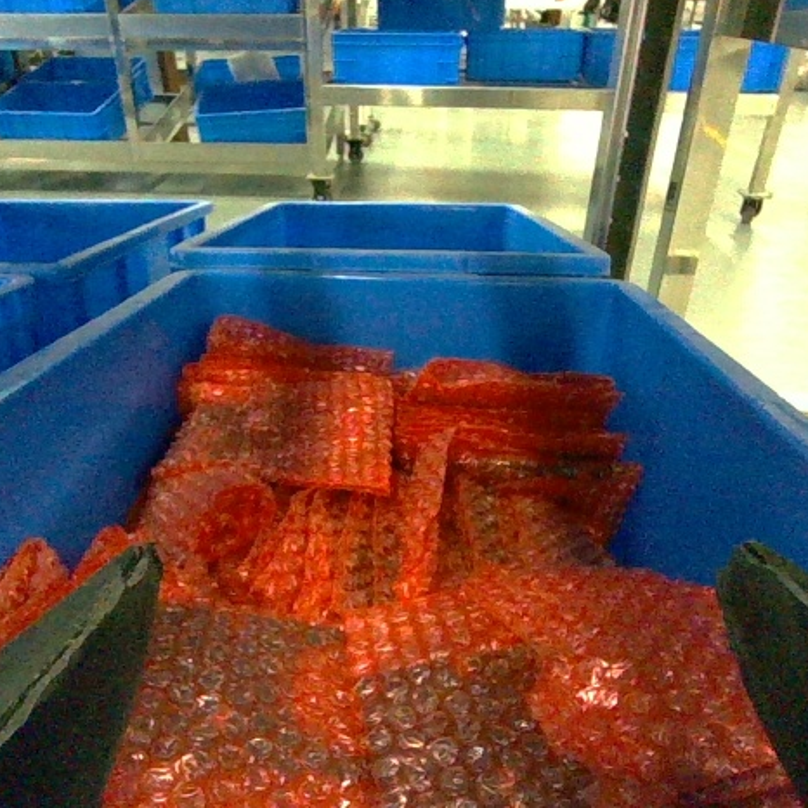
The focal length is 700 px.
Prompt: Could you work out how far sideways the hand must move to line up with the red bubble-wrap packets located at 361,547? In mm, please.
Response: left 18

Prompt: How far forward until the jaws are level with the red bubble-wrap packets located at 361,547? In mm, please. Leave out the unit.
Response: 188

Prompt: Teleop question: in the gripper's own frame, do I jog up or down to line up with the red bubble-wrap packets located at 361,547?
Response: down

